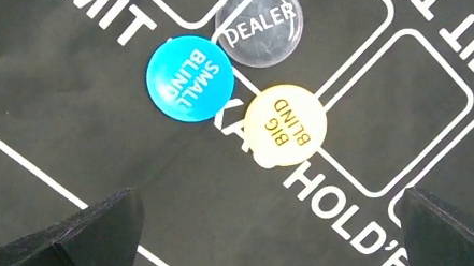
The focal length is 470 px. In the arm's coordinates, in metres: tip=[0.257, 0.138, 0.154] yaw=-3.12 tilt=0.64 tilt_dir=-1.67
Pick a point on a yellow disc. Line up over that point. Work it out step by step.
Yellow disc: pixel (285, 122)
Going straight down, the gripper lands at: (249, 112)
Gap right in the image ≈ 0.022 m
Gap up in the image ≈ -0.006 m
Image right, in the arm's axes = (cos(yaw), sin(yaw)) = (cos(-3.12), sin(-3.12)) = (-1.000, -0.022)
Image up, in the arm's axes = (-sin(yaw), cos(yaw)) = (0.022, -1.000)
Move = gap right × image right + gap up × image up = 0.022 × (-1.000, -0.022) + (-0.006) × (0.022, -1.000) = (-0.022, 0.006) m
New position = tip + move = (0.257, 0.138) + (-0.022, 0.006) = (0.235, 0.144) m
Distance to move = √((-0.022)² + 0.006²) = 0.023 m
Already lined up (within 0.02 m)? 0.023 ≥ 0.02, so no
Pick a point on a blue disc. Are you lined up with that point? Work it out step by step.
Blue disc: pixel (189, 77)
Going straight down, the gripper lands at: (249, 112)
Gap right in the image ≈ -0.035 m
Gap up in the image ≈ 0.022 m
Image right, in the arm's axes = (cos(yaw), sin(yaw)) = (cos(-3.12), sin(-3.12)) = (-1.000, -0.022)
Image up, in the arm's axes = (-sin(yaw), cos(yaw)) = (0.022, -1.000)
Move = gap right × image right + gap up × image up = -0.035 × (-1.000, -0.022) + 0.022 × (0.022, -1.000) = (0.035, -0.021) m
New position = tip + move = (0.257, 0.138) + (0.035, -0.021) = (0.292, 0.117) m
Distance to move = √(0.035² + (-0.021)²) = 0.041 m
Lined up (within 0.02 m)? 0.041 ≥ 0.02, so no
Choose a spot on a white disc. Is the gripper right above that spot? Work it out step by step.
White disc: pixel (258, 24)
Going straight down, the gripper lands at: (249, 112)
Gap right in the image ≈ 0.006 m
Gap up in the image ≈ 0.052 m
Image right, in the arm's axes = (cos(yaw), sin(yaw)) = (cos(-3.12), sin(-3.12)) = (-1.000, -0.022)
Image up, in the arm's axes = (-sin(yaw), cos(yaw)) = (0.022, -1.000)
Move = gap right × image right + gap up × image up = 0.006 × (-1.000, -0.022) + 0.052 × (0.022, -1.000) = (-0.005, -0.052) m
New position = tip + move = (0.257, 0.138) + (-0.005, -0.052) = (0.252, 0.086) m
Distance to move = √((-0.005)² + (-0.052)²) = 0.052 m
Lined up (within 0.02 m)? 0.052 ≥ 0.02, so no
